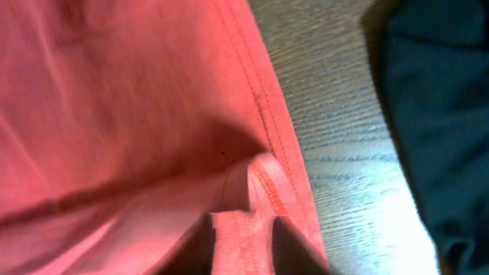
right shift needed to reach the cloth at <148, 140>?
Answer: no
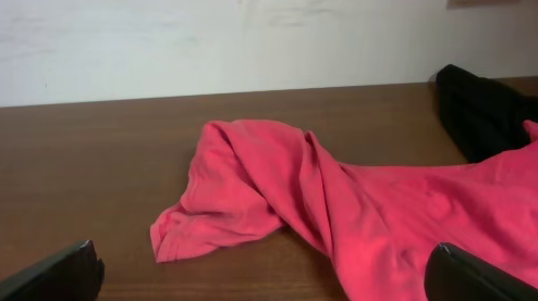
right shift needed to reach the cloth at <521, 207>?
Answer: yes
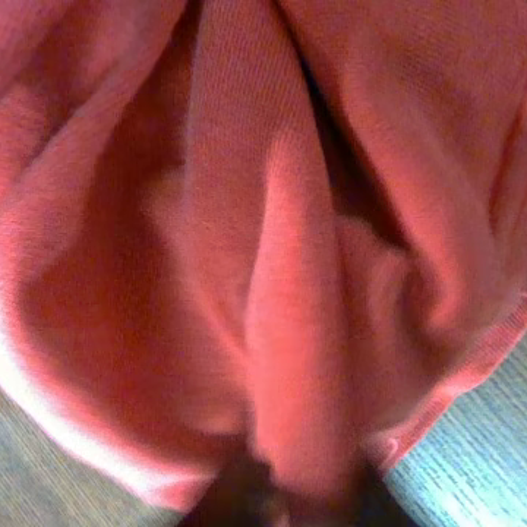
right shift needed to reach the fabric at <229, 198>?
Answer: no
